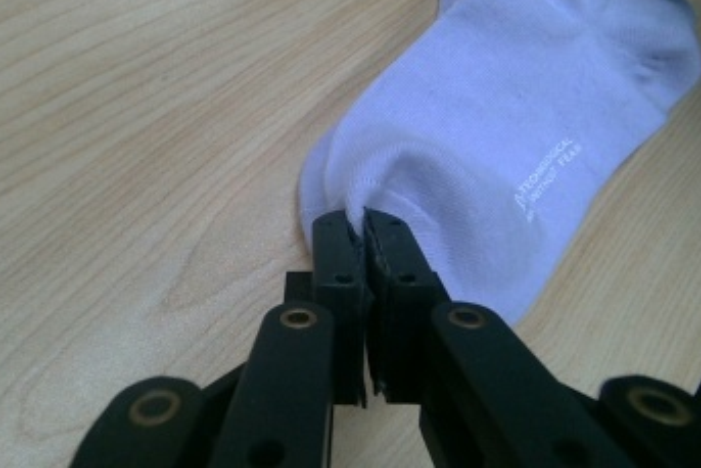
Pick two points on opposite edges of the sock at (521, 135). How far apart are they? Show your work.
Actual size ≈ 8.5 cm
Endpoints: (407, 51), (596, 191)
Apparent size = √((596 − 407)² + (191 − 51)²) = 235 px
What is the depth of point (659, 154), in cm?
17.3
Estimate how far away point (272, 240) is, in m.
0.133
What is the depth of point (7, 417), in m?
0.105
